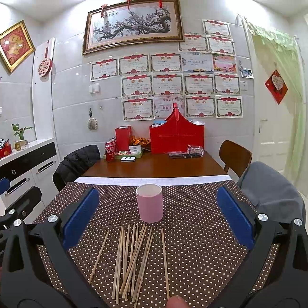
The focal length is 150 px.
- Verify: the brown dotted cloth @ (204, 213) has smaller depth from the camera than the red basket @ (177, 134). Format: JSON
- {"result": true}
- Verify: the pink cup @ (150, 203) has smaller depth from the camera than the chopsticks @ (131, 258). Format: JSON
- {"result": false}
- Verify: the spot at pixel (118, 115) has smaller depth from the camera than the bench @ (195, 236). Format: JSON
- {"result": false}
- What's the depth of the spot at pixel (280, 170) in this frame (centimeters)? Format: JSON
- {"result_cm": 143.6}
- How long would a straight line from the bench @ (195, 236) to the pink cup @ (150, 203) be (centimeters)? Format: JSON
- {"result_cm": 17.0}
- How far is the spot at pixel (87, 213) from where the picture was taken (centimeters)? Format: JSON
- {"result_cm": 8.8}
